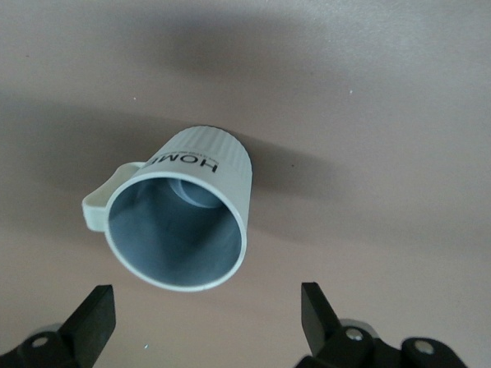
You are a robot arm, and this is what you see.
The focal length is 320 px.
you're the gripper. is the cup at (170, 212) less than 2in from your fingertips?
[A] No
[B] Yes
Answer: A
